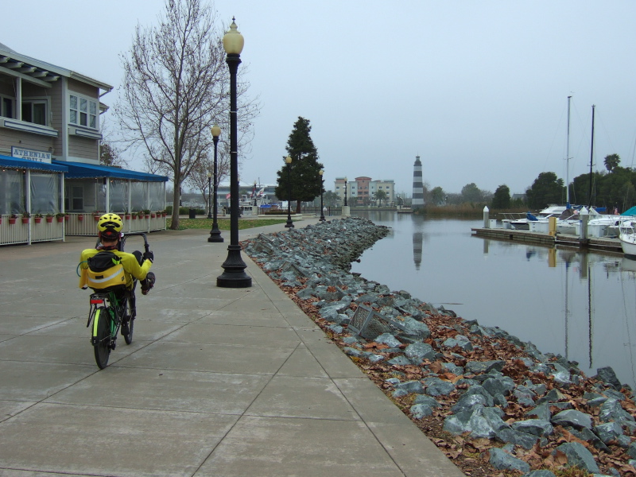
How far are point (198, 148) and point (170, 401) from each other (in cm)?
3136

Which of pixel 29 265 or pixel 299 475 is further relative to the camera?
pixel 29 265

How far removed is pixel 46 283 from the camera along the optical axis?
37.6 feet

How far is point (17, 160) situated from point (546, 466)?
64.6ft

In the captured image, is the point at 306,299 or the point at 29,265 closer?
the point at 306,299

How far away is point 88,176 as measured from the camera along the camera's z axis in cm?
2517

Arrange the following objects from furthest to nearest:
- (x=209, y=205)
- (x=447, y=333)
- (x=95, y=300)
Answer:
1. (x=209, y=205)
2. (x=447, y=333)
3. (x=95, y=300)

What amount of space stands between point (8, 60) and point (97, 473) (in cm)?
2360

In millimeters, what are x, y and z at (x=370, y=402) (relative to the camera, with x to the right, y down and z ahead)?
(466, 1469, 5246)

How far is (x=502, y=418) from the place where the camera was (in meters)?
5.34

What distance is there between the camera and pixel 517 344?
413 inches

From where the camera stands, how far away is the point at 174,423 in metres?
4.54

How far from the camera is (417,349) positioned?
7.37m

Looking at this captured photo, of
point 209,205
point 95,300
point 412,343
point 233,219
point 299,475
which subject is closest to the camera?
point 299,475

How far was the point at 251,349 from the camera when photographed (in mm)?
6969

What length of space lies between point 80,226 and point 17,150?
4787mm

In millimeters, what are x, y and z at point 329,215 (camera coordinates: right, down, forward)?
(1464, -2873, 74375)

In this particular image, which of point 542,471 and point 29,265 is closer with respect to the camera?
point 542,471

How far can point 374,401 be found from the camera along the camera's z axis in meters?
5.28

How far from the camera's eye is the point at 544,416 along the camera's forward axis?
17.5 ft

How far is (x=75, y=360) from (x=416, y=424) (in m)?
3.66

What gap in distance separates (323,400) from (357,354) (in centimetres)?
183

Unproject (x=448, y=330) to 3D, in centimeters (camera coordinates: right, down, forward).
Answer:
(222, 156, 998)
